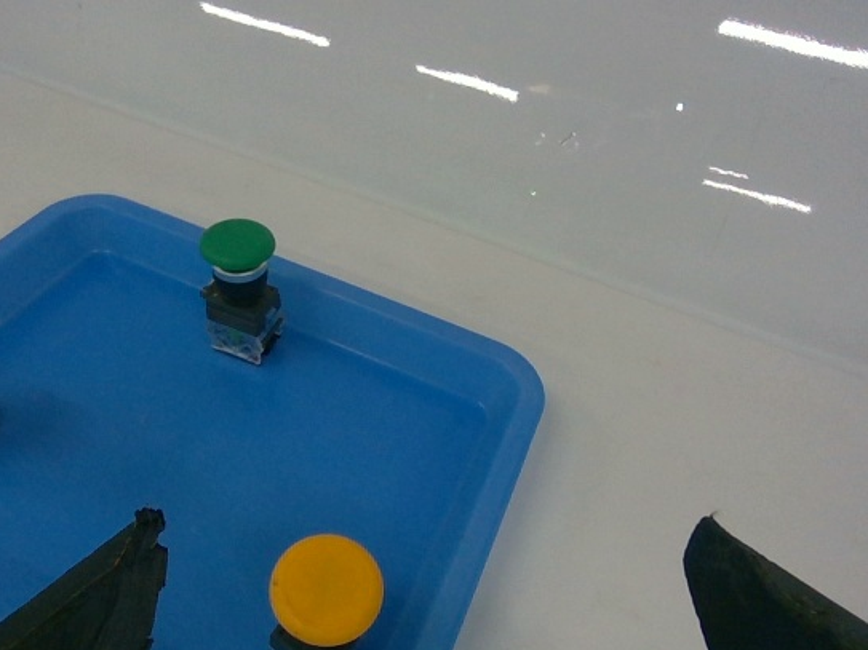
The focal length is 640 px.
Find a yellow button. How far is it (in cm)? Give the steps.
Position in the image: (326, 578)
Endpoints: (270, 590), (382, 590)
Span in pixels = 382 − 270 = 112 px
Physical span ≈ 3.7 cm
Distance from the camera = focal length × physical span ÷ span in pixels = 640 × 3.7 ÷ 112 = 21.1 cm
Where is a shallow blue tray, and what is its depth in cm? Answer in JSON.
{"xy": [382, 427], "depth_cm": 35.1}
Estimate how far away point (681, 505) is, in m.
0.34
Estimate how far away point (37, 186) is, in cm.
46.5
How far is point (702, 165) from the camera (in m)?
0.42
